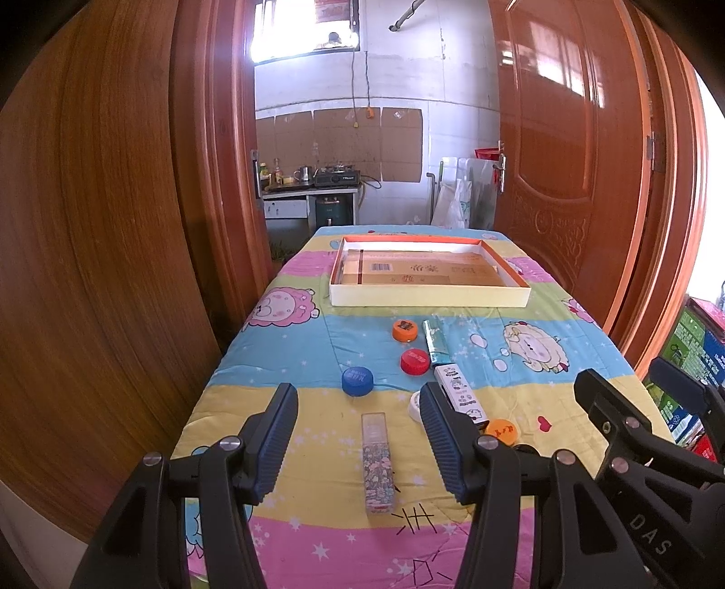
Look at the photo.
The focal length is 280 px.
need distance point [296, 355] to point [413, 210]
I need it in millimetres.
Answer: around 2179 mm
Determine whether point [198, 332] or point [266, 153] is closer to the camera.
Answer: point [198, 332]
Please report the distance between the lens and point [232, 401]. I need it in millimetres.
Answer: around 238 mm
What's the 3D distance point [232, 401] to point [198, 332] in millimetres?
Answer: around 102 mm
whats closer to the camera point [233, 170] or point [413, 210]
Answer: point [233, 170]
